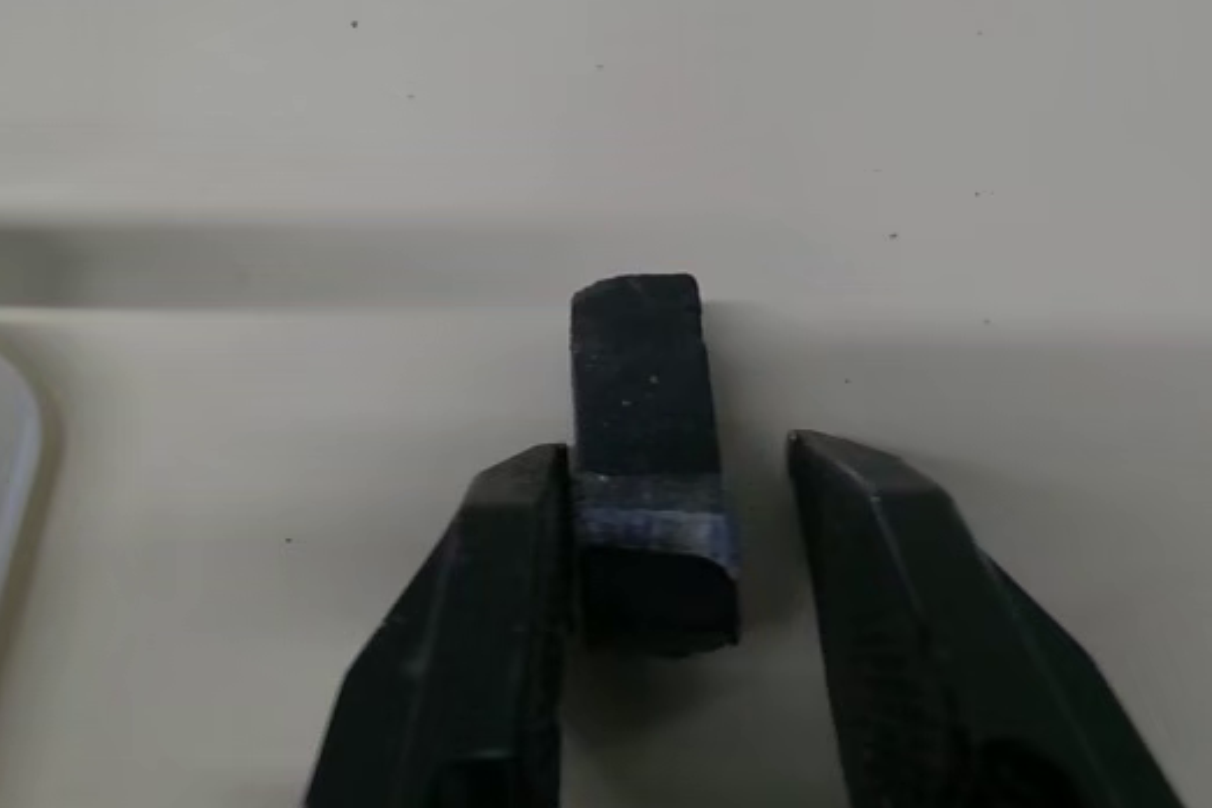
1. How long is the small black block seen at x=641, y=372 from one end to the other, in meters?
0.040 m
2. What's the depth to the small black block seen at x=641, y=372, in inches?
3.7 in
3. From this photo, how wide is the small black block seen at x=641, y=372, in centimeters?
1.4 cm
